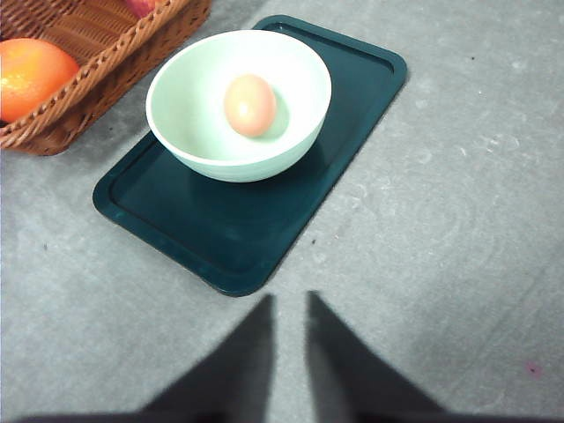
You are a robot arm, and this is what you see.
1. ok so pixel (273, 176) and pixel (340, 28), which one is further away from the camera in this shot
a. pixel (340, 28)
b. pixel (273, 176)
a
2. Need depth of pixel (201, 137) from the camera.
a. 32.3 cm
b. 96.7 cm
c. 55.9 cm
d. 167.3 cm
a
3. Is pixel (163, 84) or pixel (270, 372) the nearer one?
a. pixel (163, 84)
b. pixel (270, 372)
b
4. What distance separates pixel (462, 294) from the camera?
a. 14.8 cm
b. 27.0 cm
b
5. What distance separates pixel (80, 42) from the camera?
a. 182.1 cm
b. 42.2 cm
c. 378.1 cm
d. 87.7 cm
b
